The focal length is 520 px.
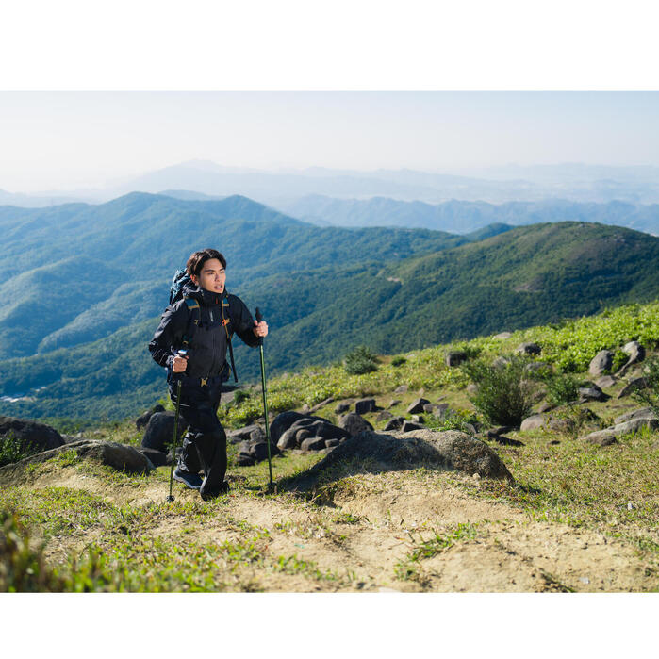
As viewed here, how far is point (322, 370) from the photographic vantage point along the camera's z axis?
64.8 ft

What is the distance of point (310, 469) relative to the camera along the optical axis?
586 centimetres

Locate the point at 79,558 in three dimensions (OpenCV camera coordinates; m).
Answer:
(-1.47, 1.35, 2.99)

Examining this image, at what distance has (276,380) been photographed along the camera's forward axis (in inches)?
761

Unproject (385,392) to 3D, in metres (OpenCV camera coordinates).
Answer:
(1.45, 1.66, 13.54)

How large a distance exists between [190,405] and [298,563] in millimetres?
2639

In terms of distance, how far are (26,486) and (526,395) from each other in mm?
8076

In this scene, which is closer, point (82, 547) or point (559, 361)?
point (82, 547)

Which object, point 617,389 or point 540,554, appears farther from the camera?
point 617,389

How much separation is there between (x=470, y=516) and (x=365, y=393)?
952cm

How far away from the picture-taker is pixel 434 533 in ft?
12.5

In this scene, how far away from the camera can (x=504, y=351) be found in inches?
542

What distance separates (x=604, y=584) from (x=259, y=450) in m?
6.68

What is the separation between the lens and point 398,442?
228 inches

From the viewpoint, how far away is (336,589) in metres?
2.88

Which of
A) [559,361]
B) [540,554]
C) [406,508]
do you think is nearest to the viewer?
[540,554]

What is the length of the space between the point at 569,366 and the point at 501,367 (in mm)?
1473

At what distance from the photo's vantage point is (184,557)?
3204 mm

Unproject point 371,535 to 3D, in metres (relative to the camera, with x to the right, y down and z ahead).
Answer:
(0.32, 1.56, 3.87)

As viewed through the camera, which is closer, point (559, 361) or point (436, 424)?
point (436, 424)

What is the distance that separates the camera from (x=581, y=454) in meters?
6.86

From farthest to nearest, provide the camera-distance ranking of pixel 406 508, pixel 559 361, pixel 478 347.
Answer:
pixel 478 347 → pixel 559 361 → pixel 406 508

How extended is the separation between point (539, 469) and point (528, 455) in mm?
797
